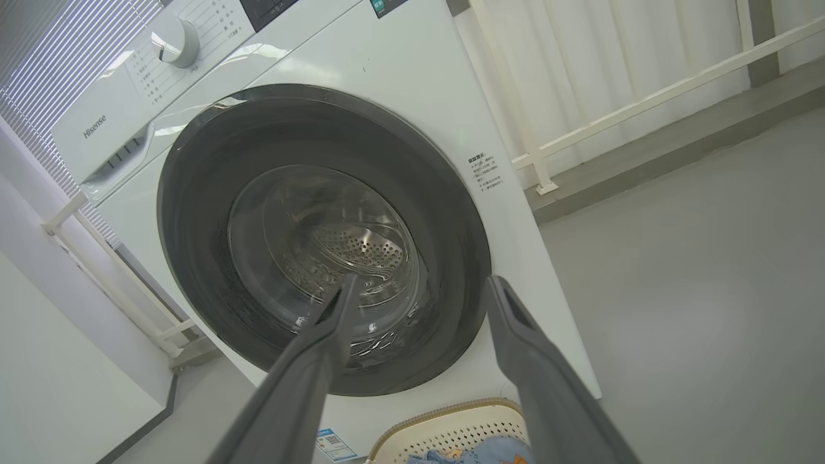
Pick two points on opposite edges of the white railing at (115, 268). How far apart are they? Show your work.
True size ≈ 68.0 cm
Endpoints: (61, 209), (175, 335)
Apparent size = √((175 - 61)² + (335 - 209)²) = 170 px
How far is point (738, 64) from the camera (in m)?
0.97
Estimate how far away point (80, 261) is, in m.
1.27
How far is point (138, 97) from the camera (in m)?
0.40
